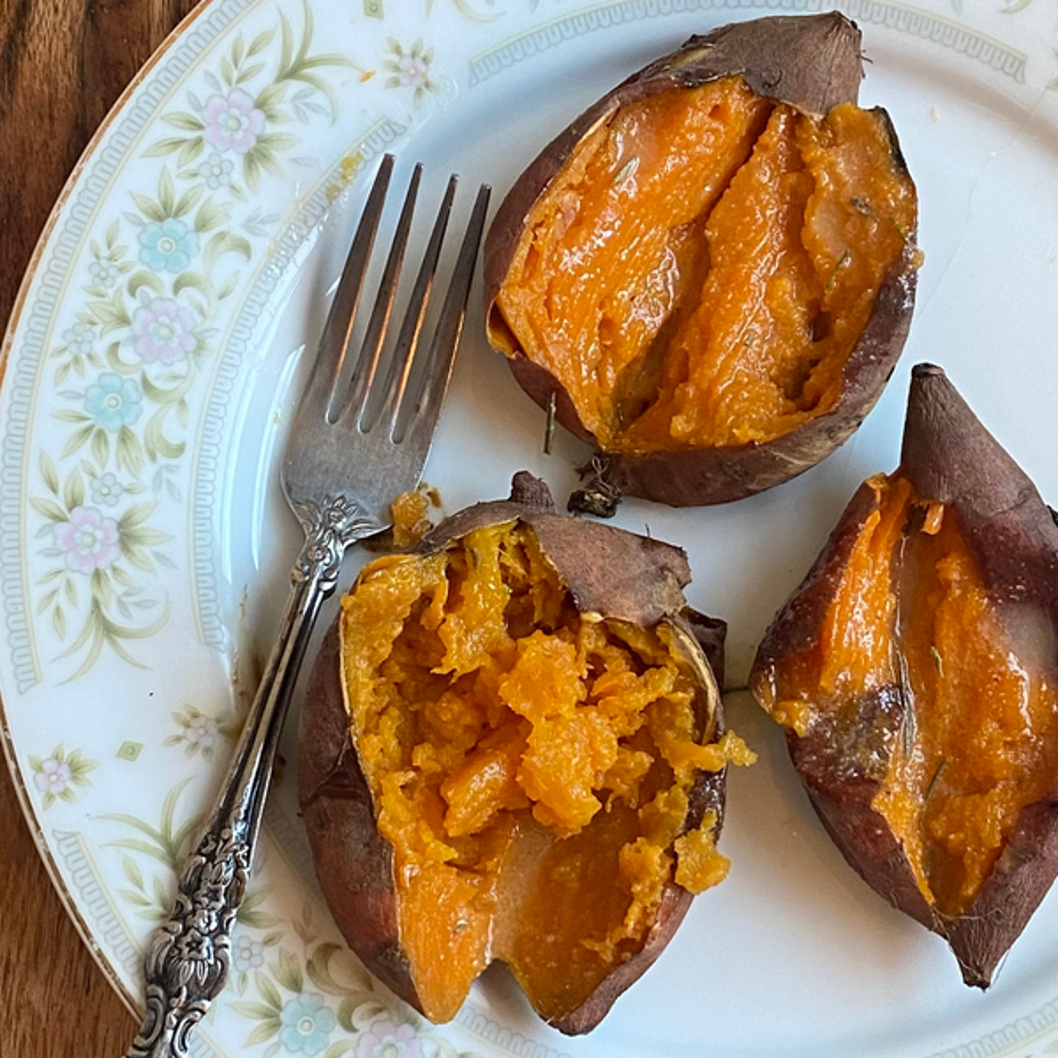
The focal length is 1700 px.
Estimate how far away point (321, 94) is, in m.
0.34
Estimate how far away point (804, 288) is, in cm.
32.4
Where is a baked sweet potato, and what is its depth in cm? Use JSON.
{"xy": [517, 760], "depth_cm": 30.7}
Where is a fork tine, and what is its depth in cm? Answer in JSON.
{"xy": [445, 335], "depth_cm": 33.6}
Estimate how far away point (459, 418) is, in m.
0.34
